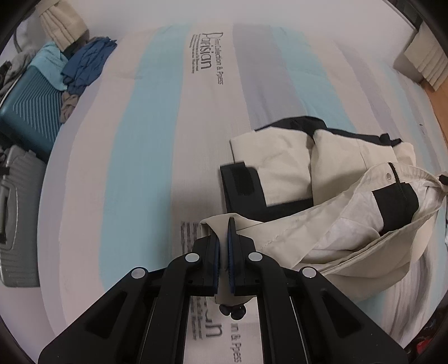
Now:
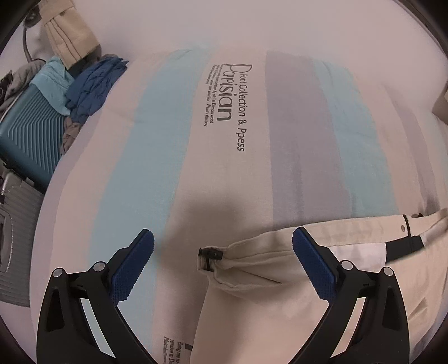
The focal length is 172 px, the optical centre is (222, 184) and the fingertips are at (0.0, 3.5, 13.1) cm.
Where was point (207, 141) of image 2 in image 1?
[196, 83]
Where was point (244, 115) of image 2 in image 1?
[220, 64]
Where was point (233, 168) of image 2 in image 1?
[216, 95]
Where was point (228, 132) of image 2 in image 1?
[210, 74]
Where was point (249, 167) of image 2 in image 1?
[227, 94]
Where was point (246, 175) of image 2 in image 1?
[226, 98]
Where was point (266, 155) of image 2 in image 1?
[239, 86]
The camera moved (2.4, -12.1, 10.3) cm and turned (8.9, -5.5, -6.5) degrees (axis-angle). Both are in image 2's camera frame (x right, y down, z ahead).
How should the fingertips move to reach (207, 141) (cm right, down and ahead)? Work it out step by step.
Same point in image 1: (196, 83)
Lens distortion: too large to triangulate
Estimated depth ≈ 31.3 cm
Right of the camera ≈ -2.7 cm
Down from the camera ≈ -8.0 cm
From the fingertips = (right, down, depth) − fingertips = (-2.7, -8.0, 31.3) − (0.0, 3.5, 13.1) = (-2.7, -11.5, 18.2) cm
If I closed now, would that point be between the fingertips? no
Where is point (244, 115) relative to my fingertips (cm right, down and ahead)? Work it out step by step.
Same point in image 1: (220, 64)
Lens distortion: too large to triangulate
Estimated depth ≈ 32.8 cm
Right of the camera ≈ 4.5 cm
Down from the camera ≈ -14.1 cm
From the fingertips = (right, down, depth) − fingertips = (4.5, -14.1, 32.8) − (0.0, 3.5, 13.1) = (4.5, -17.6, 19.7) cm
If I closed now, would that point be between the fingertips? no
